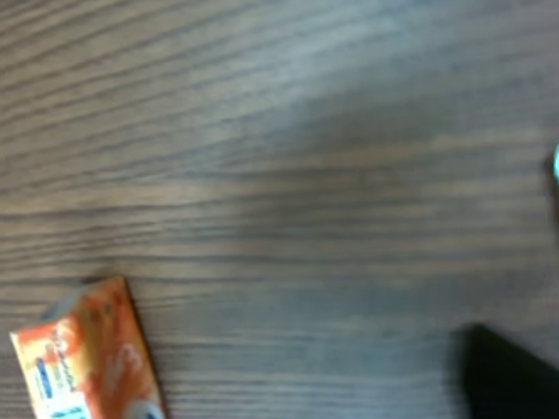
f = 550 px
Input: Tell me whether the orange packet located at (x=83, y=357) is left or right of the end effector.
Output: left
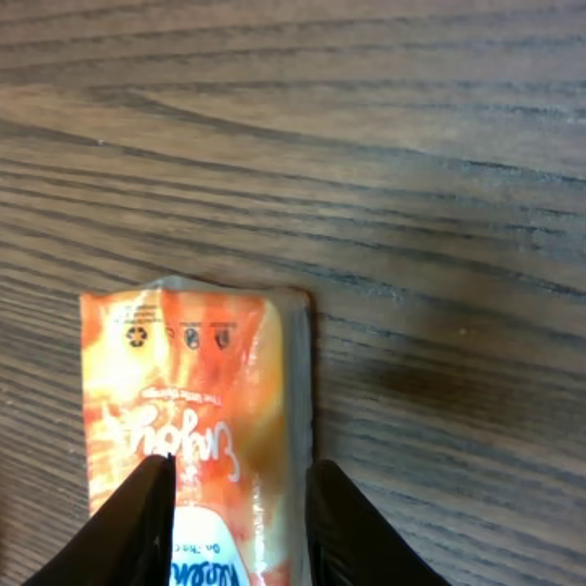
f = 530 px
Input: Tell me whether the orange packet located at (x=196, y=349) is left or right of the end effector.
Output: left
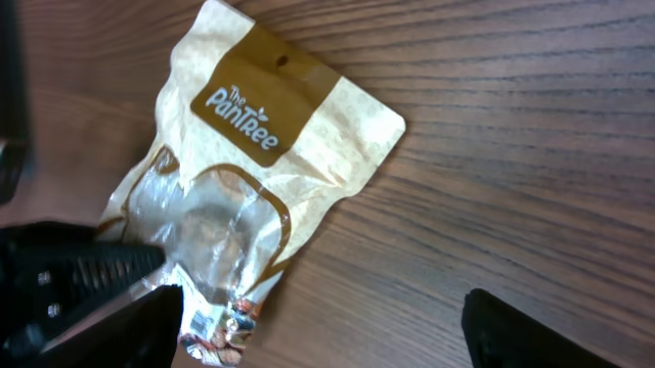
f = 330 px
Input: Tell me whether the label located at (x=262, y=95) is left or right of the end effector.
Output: left
